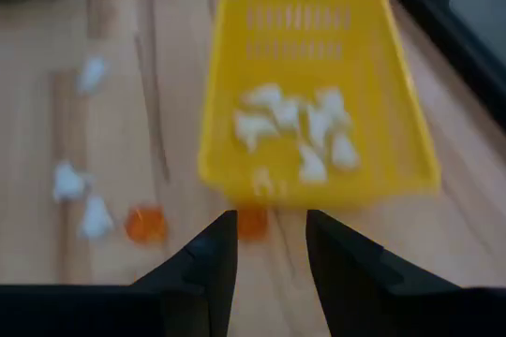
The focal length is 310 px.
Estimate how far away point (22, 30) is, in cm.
27.7
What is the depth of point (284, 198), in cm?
17.2
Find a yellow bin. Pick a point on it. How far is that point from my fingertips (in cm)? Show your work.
Where the fingertips would meet: pixel (272, 221), depth: about 10.9 cm
Yellow bin: pixel (306, 45), depth: about 23.7 cm
Ahead = object depth - fingertip depth = 23.7 - 10.9 = 12.8 cm
Right of the fingertips: about 4.0 cm
Down from the fingertips: about -11.5 cm
Total distance = sqrt(ahead^2 + right^2 + down^2) = sqrt(12.8^2 + 4.0^2 + (-11.5)^2) = 17.7 cm
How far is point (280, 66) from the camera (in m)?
0.243
